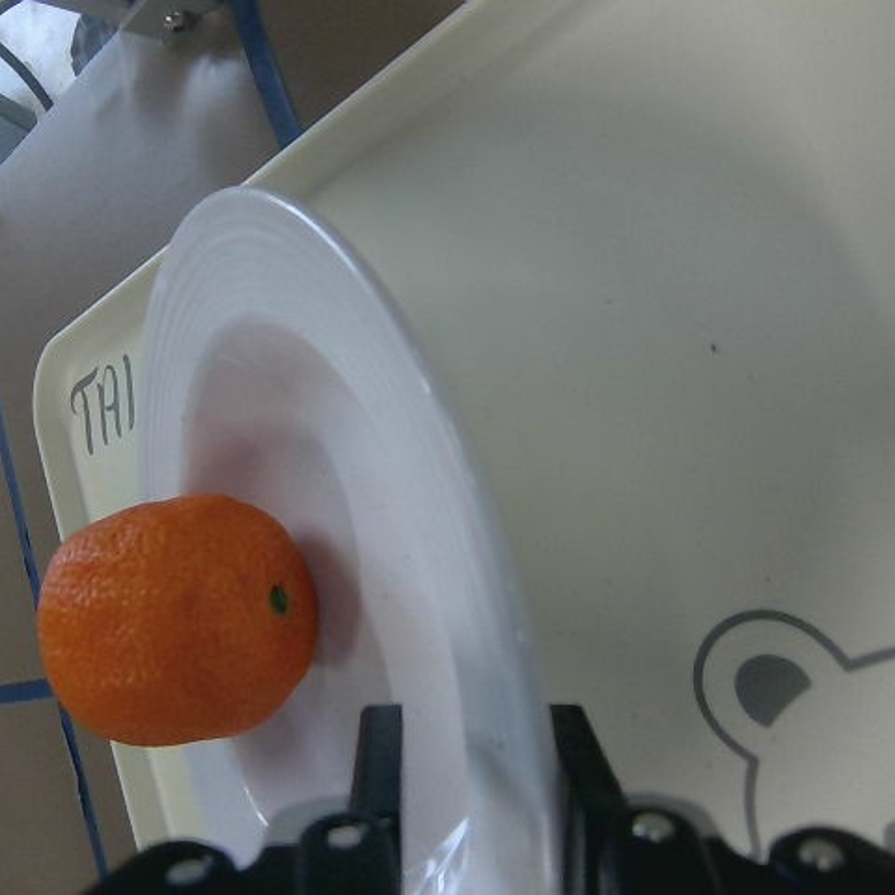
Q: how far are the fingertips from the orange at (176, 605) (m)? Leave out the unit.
0.085

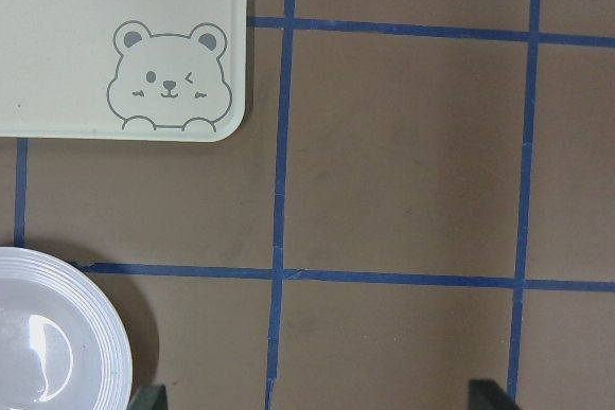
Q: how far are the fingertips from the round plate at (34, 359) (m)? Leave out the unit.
0.400

